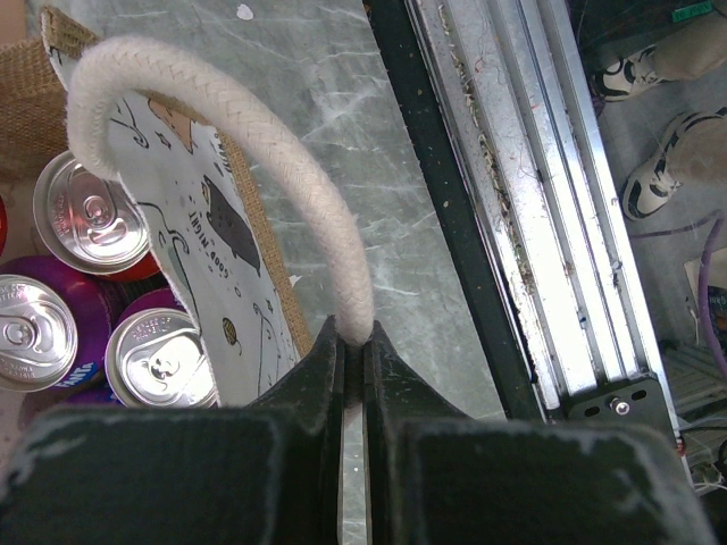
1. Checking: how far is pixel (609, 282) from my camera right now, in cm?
about 30.9cm
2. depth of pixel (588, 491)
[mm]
about 32mm
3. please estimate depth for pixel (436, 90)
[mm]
about 302mm
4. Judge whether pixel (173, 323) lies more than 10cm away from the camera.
yes
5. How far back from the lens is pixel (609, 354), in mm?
about 316mm
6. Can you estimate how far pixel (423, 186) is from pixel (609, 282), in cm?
about 14.7cm
